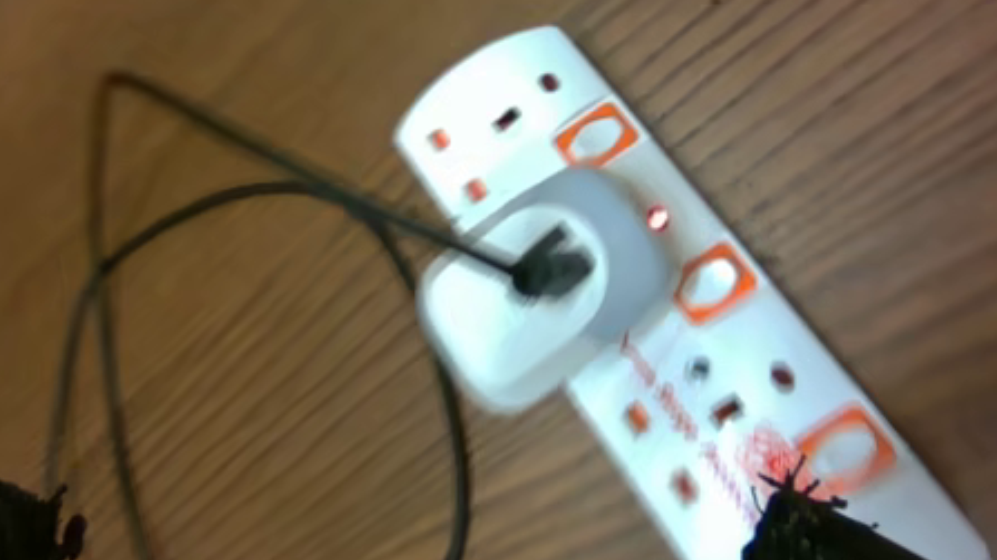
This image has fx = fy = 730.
Question: Could you tell me how far to the left or right the white oblong power-strip socket at (719, 398) is from the fingers? Use a full sentence.
Answer: The lateral move that lines the hand up with the white oblong power-strip socket at (719, 398) is 8.5 centimeters right.

Question: Along the approach direction, how far is the white oblong power-strip socket at (719, 398) past the fingertips? Use a full sentence.
Answer: Projected onto the approach axis, the distance from the fingertips to the white oblong power-strip socket at (719, 398) comes to 9.4 centimeters.

